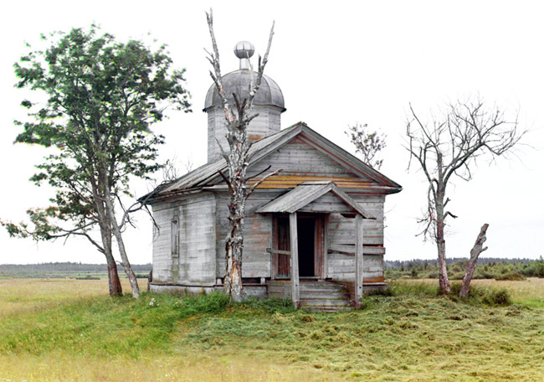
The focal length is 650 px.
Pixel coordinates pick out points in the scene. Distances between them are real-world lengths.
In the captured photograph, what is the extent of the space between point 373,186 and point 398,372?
1109 cm

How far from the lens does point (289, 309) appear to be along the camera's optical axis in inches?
754

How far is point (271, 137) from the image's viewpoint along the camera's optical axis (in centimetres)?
2464

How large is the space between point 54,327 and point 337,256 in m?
9.60

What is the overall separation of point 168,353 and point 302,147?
33.5 ft

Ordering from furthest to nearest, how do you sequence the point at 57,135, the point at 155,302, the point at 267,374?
the point at 57,135, the point at 155,302, the point at 267,374

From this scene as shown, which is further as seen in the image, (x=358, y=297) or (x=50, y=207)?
(x=50, y=207)

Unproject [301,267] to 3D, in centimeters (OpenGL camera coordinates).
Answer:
(111, -286, -2427)

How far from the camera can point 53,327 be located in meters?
20.0

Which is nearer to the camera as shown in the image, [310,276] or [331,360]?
[331,360]

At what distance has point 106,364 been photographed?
14.4 m

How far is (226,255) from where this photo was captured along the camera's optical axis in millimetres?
20234

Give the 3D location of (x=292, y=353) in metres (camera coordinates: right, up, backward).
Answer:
(0.46, -3.64, -14.61)

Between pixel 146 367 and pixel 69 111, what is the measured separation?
16.0 metres

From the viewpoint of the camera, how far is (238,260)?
20.0 metres

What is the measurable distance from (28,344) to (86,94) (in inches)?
474

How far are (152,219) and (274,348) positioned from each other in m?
13.1

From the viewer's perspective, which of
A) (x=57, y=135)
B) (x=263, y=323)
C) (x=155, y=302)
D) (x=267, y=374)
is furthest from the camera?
(x=57, y=135)

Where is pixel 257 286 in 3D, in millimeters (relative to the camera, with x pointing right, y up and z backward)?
(-487, -3186, -21625)

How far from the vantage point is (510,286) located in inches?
1220

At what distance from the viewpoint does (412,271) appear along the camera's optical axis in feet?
144

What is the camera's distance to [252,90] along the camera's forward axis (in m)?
20.8

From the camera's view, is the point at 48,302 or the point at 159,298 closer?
the point at 159,298
